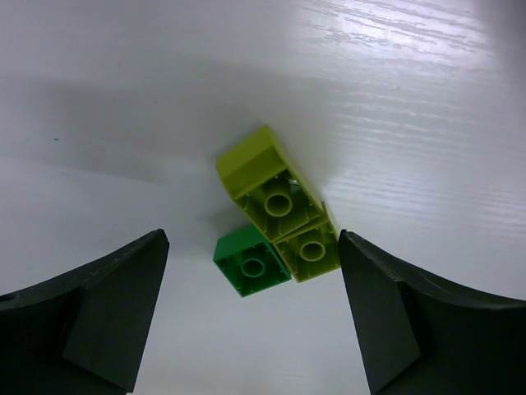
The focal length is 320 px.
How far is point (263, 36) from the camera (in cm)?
13.7
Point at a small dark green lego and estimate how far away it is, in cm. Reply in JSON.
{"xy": [251, 262], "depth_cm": 18.1}
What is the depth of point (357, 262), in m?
0.120
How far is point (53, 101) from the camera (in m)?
0.151
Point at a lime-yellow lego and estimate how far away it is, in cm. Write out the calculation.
Location: (274, 197)
Opposite edges: (237, 144), (297, 229)
Apparent size = √((297 - 237)² + (229 - 144)²) = 104 px
True size ≈ 5.1 cm
Depth = focal length · true size / apparent size = 320 · 5.1 / 104 = 15.7 cm
